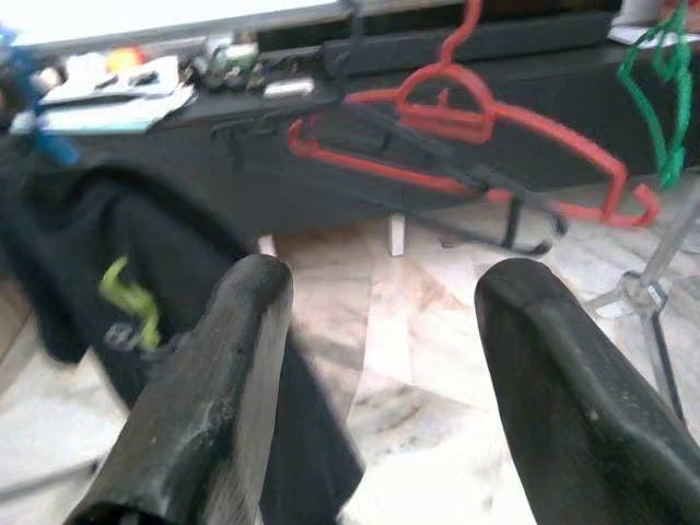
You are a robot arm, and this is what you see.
Which is closer: the spot at pixel (506, 280), the spot at pixel (85, 105)? Use a full sentence.
Answer: Of the spot at pixel (506, 280) and the spot at pixel (85, 105), the one in front from the camera's view is the spot at pixel (506, 280).
Which is closer: the spot at pixel (553, 304), the spot at pixel (410, 271)? Use a full sentence.
Answer: Of the spot at pixel (553, 304) and the spot at pixel (410, 271), the one in front from the camera's view is the spot at pixel (553, 304).
Which is closer: the spot at pixel (207, 94), the spot at pixel (599, 287)? Use a full sentence.
Answer: Of the spot at pixel (207, 94) and the spot at pixel (599, 287), the one in front from the camera's view is the spot at pixel (207, 94).
Quick one: depth of the spot at pixel (310, 95)? Use a full sentence.
Answer: Looking through the camera, the spot at pixel (310, 95) is about 0.968 m away.
For the log: distance between the spot at pixel (410, 271) and the spot at pixel (85, 105)? Reply in plain English.
Answer: Straight-line distance, the spot at pixel (410, 271) to the spot at pixel (85, 105): 0.904 m.
What's the 3D distance the spot at pixel (506, 280) to the spot at pixel (310, 95)? Use a full sentence.
Answer: distance from the spot at pixel (506, 280) to the spot at pixel (310, 95) is roughly 0.964 m
